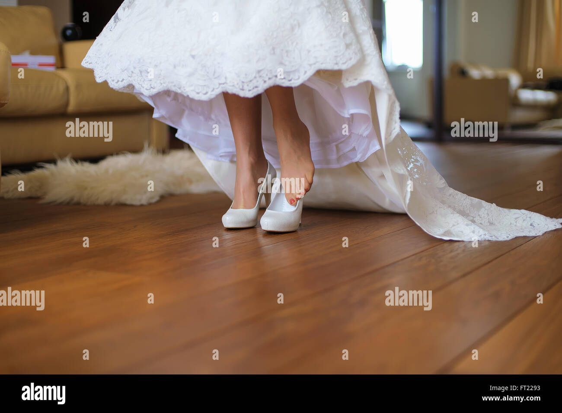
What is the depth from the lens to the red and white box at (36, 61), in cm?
267.6
